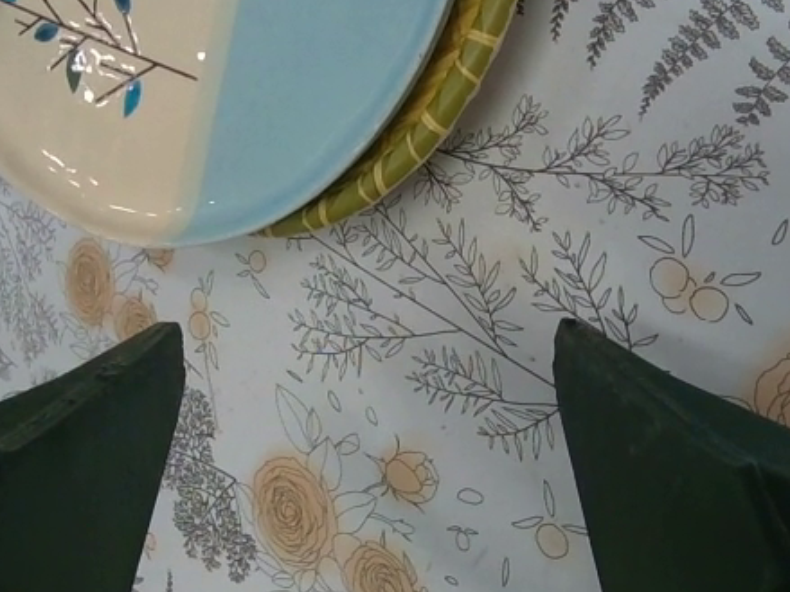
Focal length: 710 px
Input: Which way is the cream-rimmed plate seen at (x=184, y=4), left or right of the gripper jaws?
Output: left
Input: how far ahead along the gripper direction is the cream-rimmed plate
Use centimeters. Leave out the unit.
Output: 10.4
